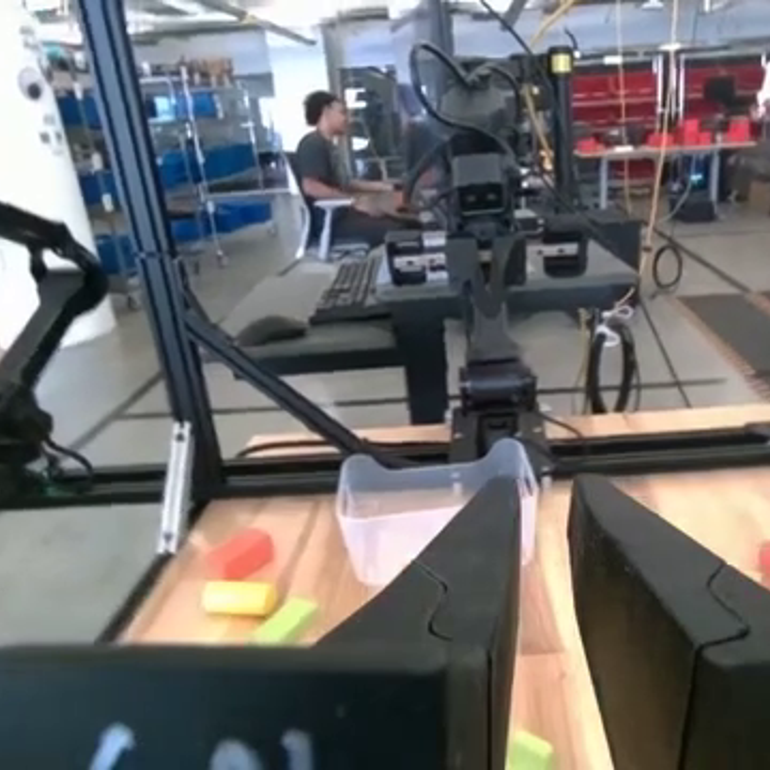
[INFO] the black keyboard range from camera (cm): 132
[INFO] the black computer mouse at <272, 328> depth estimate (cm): 119
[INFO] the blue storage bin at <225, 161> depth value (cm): 494
